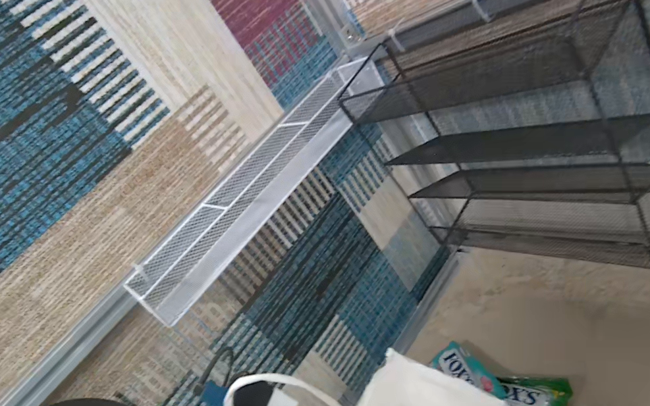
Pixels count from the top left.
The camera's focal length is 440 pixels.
(1) What's the difference between how far pixel (402, 135) is and how far pixel (517, 358) is from the camera?
Solution: approx. 207 millimetres
(2) please estimate depth for pixel (0, 206)
Solution: approx. 499 millimetres
(3) camera to pixel (133, 95) distance pls
Solution: approx. 583 millimetres
(4) Estimate depth: pixel (227, 220).
Solution: approx. 578 millimetres
(5) Is pixel (566, 387) out past 900 millimetres from the camera? Yes or no?
Solution: no
(6) Tell me the distance from the viewpoint to pixel (603, 80).
Solution: approx. 553 millimetres
